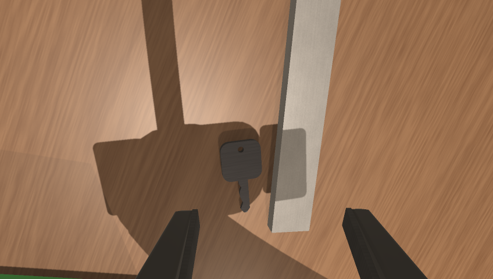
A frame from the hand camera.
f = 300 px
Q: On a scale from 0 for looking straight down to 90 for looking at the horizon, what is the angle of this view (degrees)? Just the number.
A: 19
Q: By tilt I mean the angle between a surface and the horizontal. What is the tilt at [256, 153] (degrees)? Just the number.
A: 0
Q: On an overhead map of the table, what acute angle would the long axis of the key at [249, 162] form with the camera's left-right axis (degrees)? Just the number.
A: 86
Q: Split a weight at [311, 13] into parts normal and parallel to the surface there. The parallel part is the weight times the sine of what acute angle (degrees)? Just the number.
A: 0
